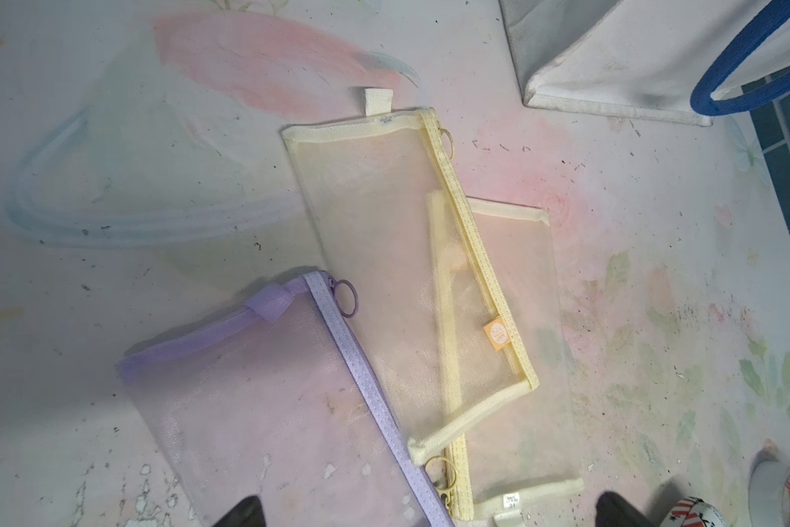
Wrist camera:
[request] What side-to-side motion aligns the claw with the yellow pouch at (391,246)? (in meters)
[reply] Left 0.029 meters
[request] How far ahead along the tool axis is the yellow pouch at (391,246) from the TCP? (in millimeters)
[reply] 179 millimeters
